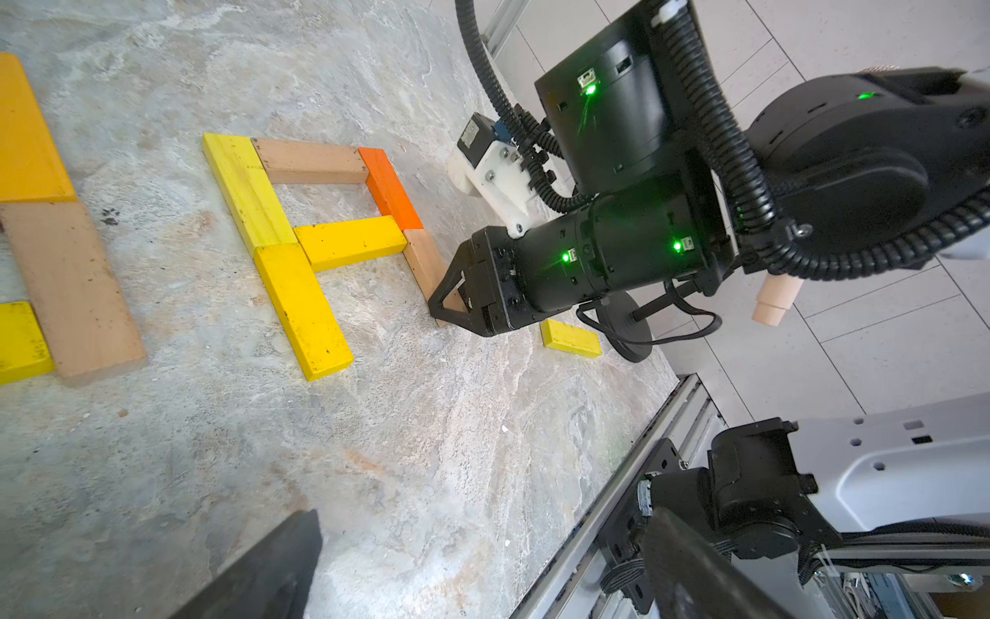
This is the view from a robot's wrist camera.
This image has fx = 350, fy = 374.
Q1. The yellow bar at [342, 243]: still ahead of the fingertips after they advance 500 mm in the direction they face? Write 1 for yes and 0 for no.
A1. 0

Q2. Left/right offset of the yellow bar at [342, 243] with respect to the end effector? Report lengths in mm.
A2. 108 mm left

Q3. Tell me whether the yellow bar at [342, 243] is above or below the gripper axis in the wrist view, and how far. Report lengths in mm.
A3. 18 mm up

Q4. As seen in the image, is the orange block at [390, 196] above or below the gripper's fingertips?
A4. above

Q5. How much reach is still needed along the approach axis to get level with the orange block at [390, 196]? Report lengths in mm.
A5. 277 mm

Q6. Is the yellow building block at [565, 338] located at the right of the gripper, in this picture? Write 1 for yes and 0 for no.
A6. 1

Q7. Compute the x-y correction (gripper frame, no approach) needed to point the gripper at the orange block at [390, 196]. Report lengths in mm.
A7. 85 mm left; 41 mm up

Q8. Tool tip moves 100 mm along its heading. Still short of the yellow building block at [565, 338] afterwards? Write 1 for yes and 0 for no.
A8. 1

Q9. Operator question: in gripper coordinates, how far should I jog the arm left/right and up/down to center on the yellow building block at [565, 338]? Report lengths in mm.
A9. 98 mm right; 107 mm down

